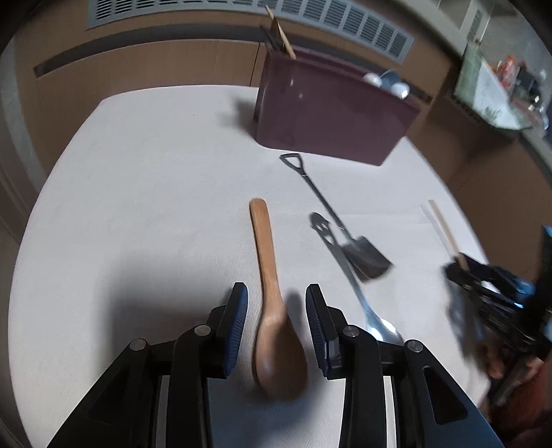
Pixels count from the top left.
est. distance the wooden spoon at (x=274, y=311) to the maroon caddy at (x=328, y=109): 189 mm
the spot at pixel (x=183, y=306) camera depth: 116 mm
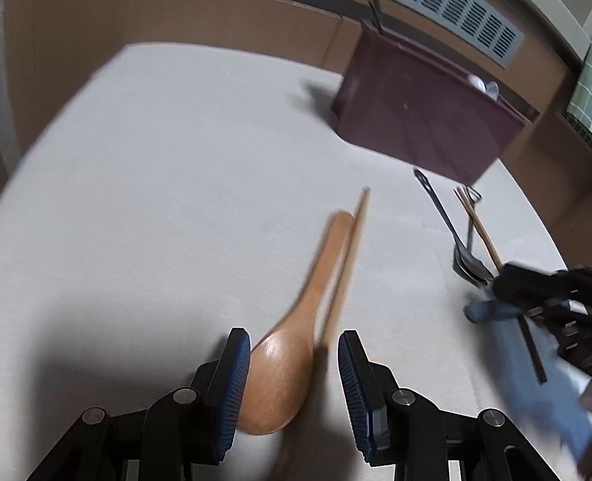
est. distance the spot at pixel (x=142, y=217) to the white counter at (x=170, y=158): 56 mm
the white counter at (x=170, y=158) camera depth: 191 mm
